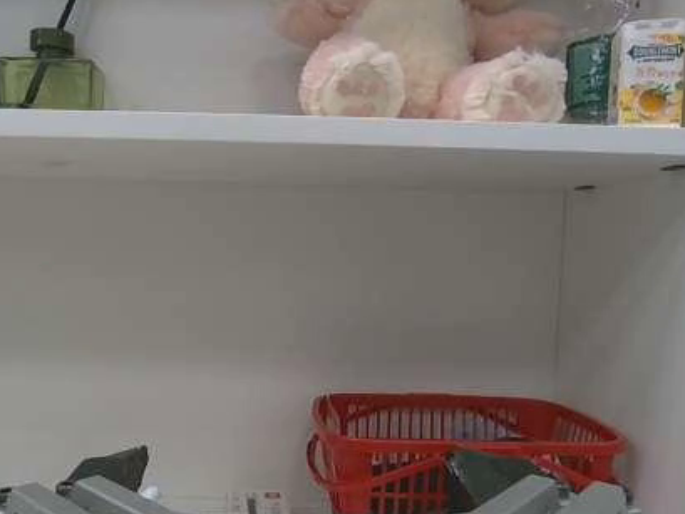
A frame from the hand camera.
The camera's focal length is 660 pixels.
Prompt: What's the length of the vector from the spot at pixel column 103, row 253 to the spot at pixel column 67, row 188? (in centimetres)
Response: 7.5 centimetres

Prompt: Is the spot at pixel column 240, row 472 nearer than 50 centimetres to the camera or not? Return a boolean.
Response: false

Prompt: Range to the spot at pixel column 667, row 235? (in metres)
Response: 0.525 metres

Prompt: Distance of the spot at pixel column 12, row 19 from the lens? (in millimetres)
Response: 635 millimetres

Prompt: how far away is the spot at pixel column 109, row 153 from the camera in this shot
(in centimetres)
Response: 47.8 centimetres

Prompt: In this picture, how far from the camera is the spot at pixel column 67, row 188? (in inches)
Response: 25.3 inches

